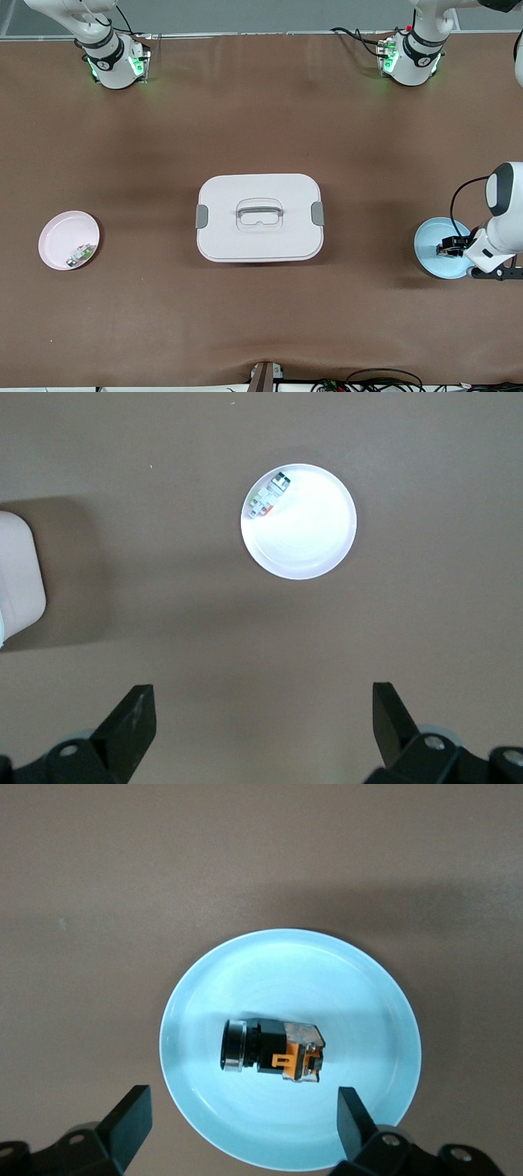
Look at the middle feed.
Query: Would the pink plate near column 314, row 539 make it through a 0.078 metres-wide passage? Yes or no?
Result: no
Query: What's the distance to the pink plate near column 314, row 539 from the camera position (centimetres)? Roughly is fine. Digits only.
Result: 61
